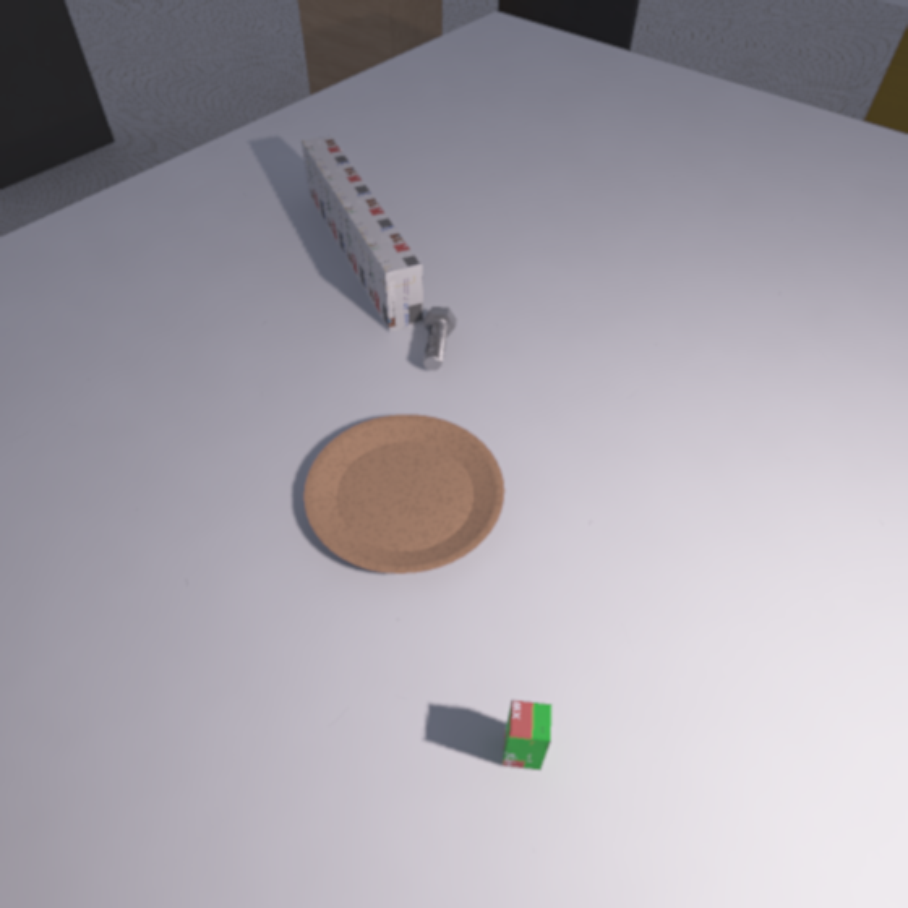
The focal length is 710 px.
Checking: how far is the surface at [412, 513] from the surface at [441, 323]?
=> About 7.5in
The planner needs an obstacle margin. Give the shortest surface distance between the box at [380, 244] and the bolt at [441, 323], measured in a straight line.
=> About 0.2in
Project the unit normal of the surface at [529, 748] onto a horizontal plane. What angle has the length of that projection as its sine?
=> About 90 deg
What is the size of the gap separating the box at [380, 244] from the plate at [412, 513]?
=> About 4.3in
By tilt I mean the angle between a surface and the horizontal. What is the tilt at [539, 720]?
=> About 0 deg
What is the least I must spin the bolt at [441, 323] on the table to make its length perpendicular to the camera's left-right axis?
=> About 5 deg
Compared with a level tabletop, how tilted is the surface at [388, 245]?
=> About 0 deg
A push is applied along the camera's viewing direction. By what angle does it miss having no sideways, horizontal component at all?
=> About 40 deg
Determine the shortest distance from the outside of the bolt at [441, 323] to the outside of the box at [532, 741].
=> About 11.7in
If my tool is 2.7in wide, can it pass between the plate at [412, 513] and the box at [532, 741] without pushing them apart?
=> Yep
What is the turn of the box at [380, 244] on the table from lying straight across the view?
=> About 66 deg
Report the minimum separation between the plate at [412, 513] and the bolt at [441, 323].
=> About 2.2in
